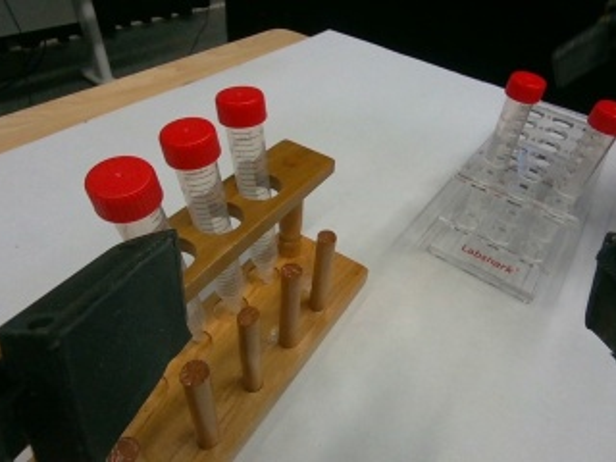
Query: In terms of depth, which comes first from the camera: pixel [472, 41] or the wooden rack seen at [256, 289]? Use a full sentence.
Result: Of pixel [472, 41] and the wooden rack seen at [256, 289], the one in front from the camera's view is the wooden rack seen at [256, 289].
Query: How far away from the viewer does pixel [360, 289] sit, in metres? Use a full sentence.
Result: The range from the camera to pixel [360, 289] is 0.273 m.
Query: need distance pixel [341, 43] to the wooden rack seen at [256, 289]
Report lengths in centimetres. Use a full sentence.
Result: distance from pixel [341, 43] to the wooden rack seen at [256, 289] is roughly 47.7 cm
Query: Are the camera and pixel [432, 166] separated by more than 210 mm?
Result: Yes.
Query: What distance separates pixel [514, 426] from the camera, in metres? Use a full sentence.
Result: Pixel [514, 426] is at a depth of 0.211 m.
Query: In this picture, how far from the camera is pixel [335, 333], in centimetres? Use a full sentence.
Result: Along the camera's viewing axis, pixel [335, 333] is 25.1 cm out.
